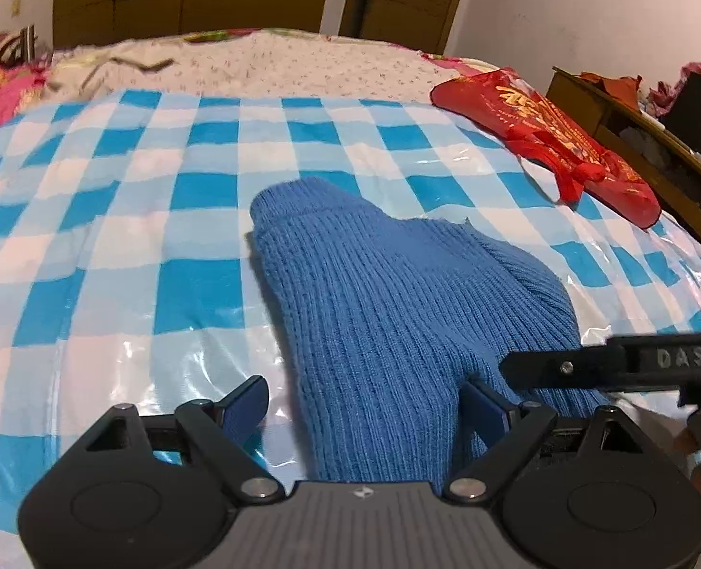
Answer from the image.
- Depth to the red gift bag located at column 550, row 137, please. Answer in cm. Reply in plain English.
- Relative to the camera, the red gift bag located at column 550, row 137 sits at a depth of 46 cm.
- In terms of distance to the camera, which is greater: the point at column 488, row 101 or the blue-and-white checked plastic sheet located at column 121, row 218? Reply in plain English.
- As for the point at column 488, row 101 and the blue-and-white checked plastic sheet located at column 121, row 218, the farther away is the point at column 488, row 101.
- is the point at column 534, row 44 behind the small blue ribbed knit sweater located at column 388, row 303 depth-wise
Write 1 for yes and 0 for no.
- 1
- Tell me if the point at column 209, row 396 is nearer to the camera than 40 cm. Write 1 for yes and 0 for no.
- 1
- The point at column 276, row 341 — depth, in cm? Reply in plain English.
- The camera is separated from the point at column 276, row 341 by 19 cm.
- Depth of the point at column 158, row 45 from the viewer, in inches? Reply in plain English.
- Looking through the camera, the point at column 158, row 45 is about 23 in away.
